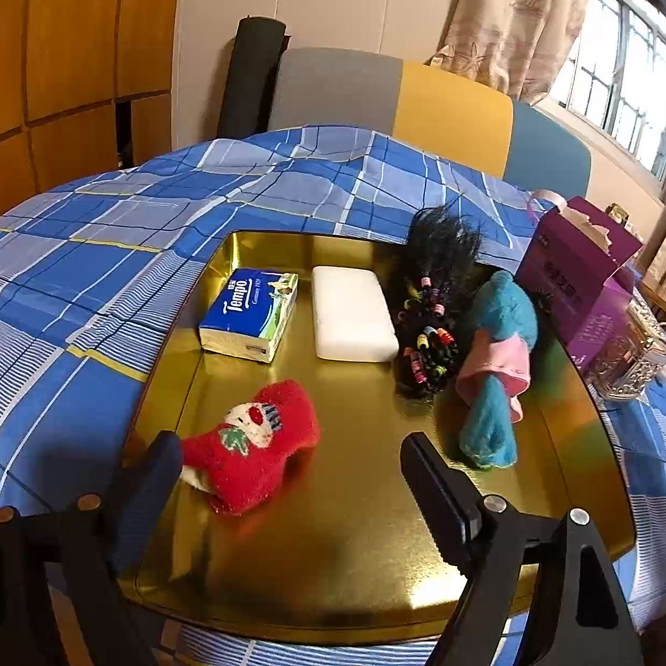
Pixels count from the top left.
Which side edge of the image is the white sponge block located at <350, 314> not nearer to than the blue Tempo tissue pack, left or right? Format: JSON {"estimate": "left"}
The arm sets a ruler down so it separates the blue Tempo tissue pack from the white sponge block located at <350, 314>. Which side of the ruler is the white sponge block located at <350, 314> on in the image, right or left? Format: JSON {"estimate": "right"}
